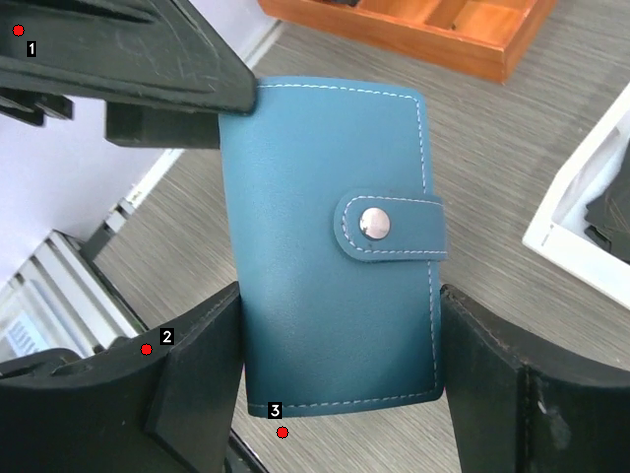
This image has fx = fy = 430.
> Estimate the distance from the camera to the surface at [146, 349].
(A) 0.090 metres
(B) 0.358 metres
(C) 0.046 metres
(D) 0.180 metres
A
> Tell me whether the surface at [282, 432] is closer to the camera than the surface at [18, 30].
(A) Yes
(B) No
B
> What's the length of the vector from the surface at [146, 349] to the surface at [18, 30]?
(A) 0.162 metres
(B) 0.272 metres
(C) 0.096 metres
C
